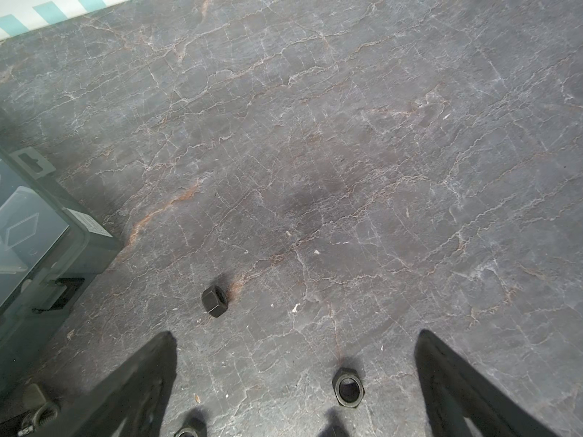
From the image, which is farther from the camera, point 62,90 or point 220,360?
point 62,90

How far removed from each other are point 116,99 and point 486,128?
1.286ft

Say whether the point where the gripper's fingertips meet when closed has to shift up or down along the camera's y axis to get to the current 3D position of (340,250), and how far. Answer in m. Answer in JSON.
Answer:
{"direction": "up", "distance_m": 0.021}

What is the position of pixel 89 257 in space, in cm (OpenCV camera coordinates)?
(-16.4, 3.0, 20.2)

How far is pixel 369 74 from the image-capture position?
0.250 metres

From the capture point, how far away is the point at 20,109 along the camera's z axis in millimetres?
294

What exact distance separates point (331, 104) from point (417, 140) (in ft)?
0.298

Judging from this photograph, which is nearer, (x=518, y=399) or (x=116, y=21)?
(x=518, y=399)

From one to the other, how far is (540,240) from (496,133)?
0.095 meters

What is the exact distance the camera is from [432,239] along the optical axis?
207 millimetres

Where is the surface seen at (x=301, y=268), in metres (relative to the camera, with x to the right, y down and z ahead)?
(0.009, 0.040, 0.214)

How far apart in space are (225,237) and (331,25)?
0.251 meters

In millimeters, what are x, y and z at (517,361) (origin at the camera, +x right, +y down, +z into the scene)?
(166, 99, 181)

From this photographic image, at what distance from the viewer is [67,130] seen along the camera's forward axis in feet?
0.912

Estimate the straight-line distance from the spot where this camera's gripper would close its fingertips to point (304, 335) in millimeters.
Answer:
114

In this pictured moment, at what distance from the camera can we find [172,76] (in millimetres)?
279

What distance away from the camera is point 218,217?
23.3 centimetres

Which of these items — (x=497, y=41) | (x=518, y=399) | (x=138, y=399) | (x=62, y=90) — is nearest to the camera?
(x=138, y=399)

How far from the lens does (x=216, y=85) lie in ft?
0.884

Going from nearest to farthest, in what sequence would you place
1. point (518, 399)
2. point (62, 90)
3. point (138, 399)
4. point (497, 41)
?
point (138, 399)
point (518, 399)
point (497, 41)
point (62, 90)

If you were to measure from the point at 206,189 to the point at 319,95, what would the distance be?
147mm

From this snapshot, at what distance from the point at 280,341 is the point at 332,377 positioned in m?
0.047

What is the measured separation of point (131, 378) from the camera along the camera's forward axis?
0.242 ft

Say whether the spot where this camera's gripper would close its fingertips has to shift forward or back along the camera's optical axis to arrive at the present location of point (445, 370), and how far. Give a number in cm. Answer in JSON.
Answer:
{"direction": "back", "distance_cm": 1.9}

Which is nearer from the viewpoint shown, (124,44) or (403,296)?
(403,296)

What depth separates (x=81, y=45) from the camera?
308 mm

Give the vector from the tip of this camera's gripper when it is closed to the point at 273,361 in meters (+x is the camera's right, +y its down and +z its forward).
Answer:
(-0.015, 0.060, 0.104)
